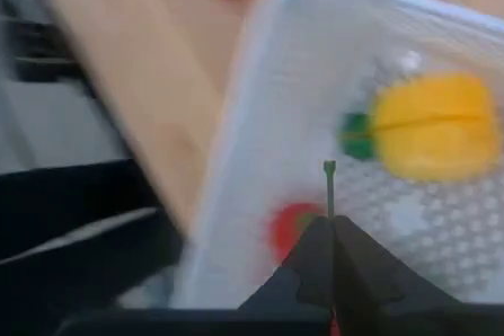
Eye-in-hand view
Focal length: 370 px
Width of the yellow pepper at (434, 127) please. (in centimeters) Around 5.7cm, I'd say.
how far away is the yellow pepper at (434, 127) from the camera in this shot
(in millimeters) Its depth is about 148mm.
